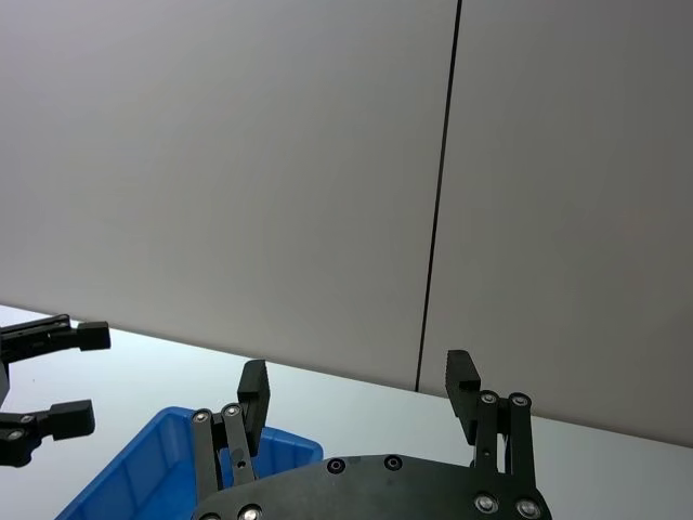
Prompt: Please tell me the depth of the spot at pixel <674, 122> as seen from the camera. Report lengths in mm.
Response: 386

Prompt: What's the depth to the box @ <164, 456>? Report lengths in mm.
Response: 438

Prompt: Range to the spot at pixel <602, 265>? Report lengths in mm.
Response: 453

